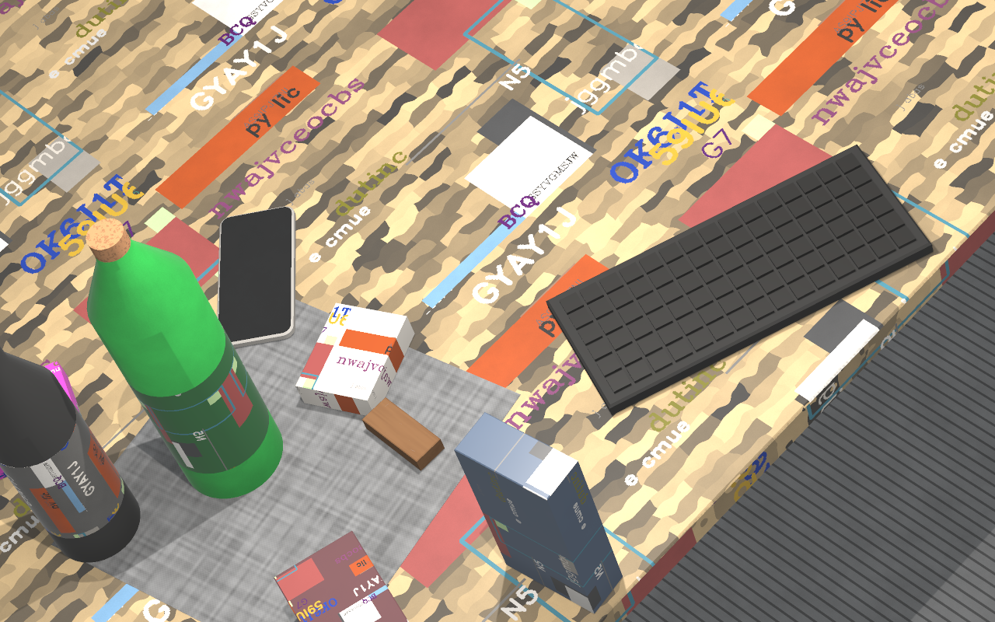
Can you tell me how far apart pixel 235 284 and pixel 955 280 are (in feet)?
3.39

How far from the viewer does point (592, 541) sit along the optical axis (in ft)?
6.31

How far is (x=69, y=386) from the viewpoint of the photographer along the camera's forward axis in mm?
2225

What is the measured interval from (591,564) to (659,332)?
0.25 meters

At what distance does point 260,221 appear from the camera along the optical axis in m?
2.29

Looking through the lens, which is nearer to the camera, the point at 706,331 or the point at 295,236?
the point at 706,331

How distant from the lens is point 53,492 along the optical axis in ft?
6.66

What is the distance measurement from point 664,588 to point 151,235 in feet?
2.58

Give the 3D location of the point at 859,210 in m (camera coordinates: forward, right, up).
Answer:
(2.125, 0.304, 0.085)

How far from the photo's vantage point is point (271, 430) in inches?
83.27

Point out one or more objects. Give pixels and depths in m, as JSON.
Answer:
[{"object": "box", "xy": [354, 359], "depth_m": 2.143}, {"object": "phone", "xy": [257, 276], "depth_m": 2.249}]

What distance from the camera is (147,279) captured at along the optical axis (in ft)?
6.32

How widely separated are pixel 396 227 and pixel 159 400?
0.34 meters

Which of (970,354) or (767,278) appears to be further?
(970,354)

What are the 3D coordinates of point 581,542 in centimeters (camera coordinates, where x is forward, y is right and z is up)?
(191.0, 6.4, -17.5)

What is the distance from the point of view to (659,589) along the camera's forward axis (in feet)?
9.16

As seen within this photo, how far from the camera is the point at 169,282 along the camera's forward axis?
1.94 metres

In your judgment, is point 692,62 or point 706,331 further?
point 692,62
